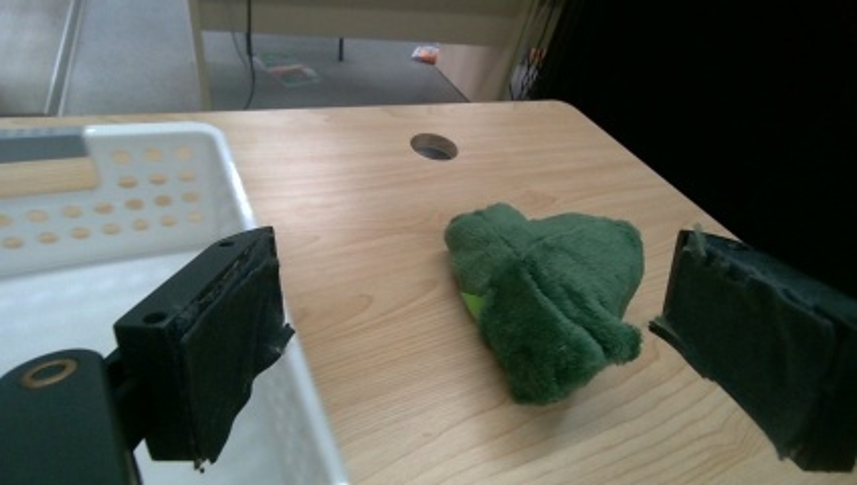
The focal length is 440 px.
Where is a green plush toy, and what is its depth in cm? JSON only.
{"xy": [548, 271], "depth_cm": 24.6}
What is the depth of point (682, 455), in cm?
25.4
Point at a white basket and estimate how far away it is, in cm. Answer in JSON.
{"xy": [96, 241], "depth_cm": 25.6}
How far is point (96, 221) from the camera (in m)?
0.25
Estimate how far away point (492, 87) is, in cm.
190.0
